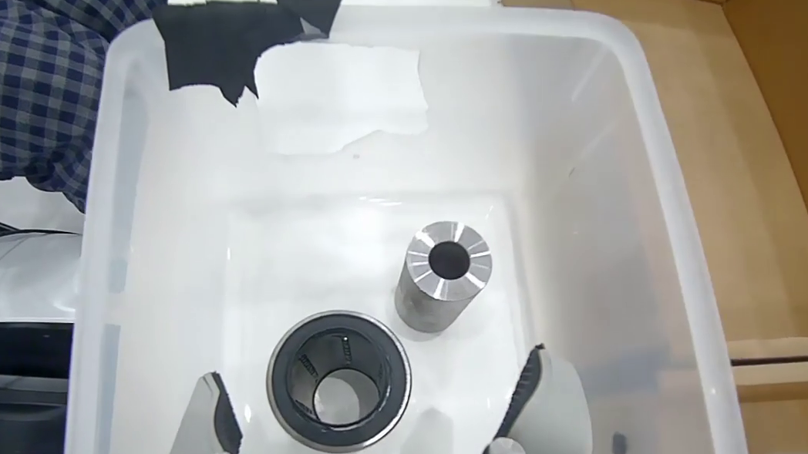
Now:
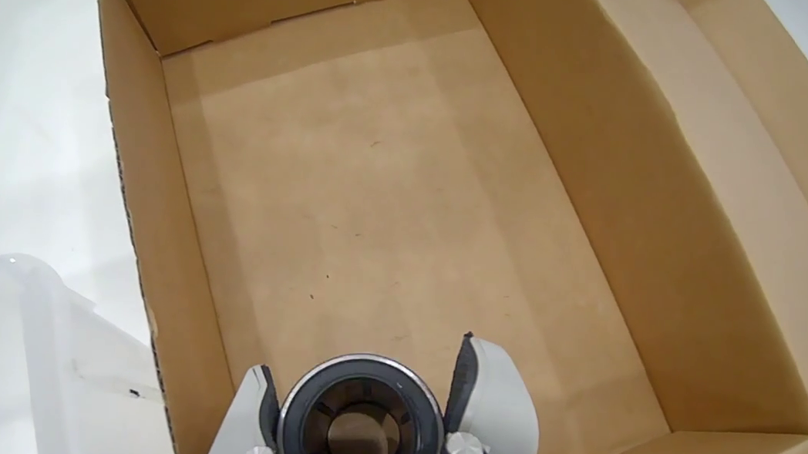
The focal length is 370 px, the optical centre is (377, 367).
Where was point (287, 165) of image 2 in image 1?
hidden
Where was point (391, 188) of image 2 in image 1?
[675, 123]
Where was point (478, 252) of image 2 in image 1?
[734, 186]
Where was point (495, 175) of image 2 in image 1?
[745, 139]
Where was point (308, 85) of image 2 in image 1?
hidden
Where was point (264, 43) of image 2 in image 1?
out of view
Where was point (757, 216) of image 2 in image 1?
out of view
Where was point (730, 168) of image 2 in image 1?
out of view
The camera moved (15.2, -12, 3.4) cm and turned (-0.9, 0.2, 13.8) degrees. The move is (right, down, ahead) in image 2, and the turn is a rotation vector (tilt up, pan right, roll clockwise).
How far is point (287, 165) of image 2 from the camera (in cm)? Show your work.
Match in image 1: hidden, so can't triangulate
Depth by eye: about 20.2 cm
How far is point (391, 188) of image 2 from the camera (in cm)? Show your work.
Match in image 1: (675, 123)
Lens distortion: too large to triangulate
Depth by eye: about 19.9 cm
